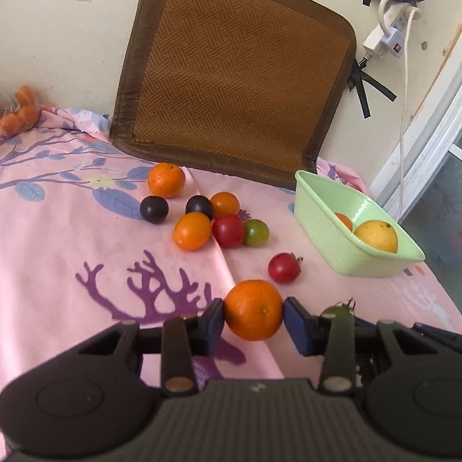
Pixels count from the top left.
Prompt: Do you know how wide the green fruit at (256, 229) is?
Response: 23 mm

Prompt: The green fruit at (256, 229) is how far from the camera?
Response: 251 mm

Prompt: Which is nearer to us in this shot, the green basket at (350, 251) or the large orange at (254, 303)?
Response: the large orange

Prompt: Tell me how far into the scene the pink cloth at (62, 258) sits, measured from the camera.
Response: 152 mm

